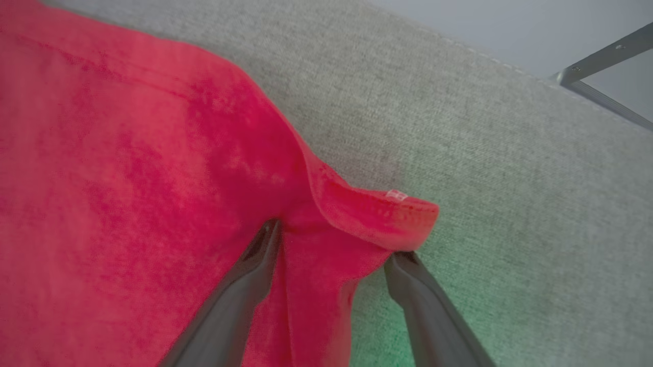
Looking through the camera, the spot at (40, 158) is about 9.1 cm away.
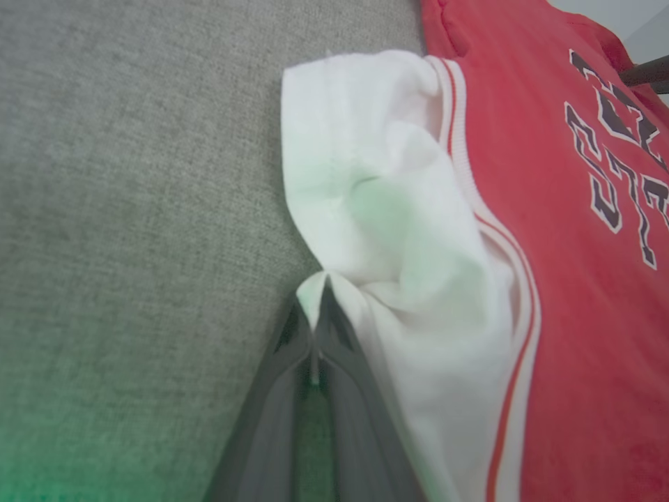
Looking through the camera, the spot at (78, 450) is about 6.3 cm away.
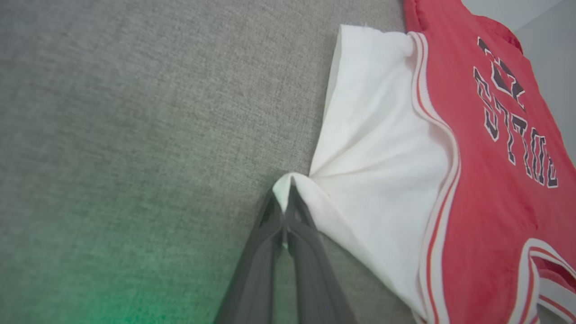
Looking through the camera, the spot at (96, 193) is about 6.7 cm away.
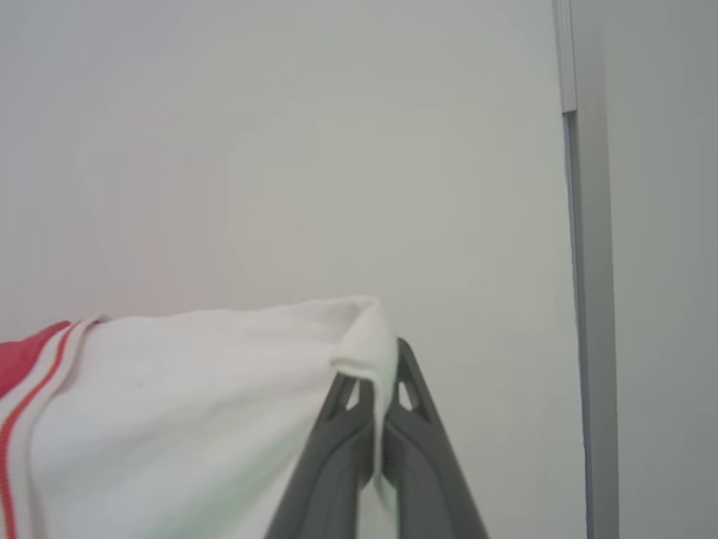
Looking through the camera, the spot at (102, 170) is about 30.6 cm away.
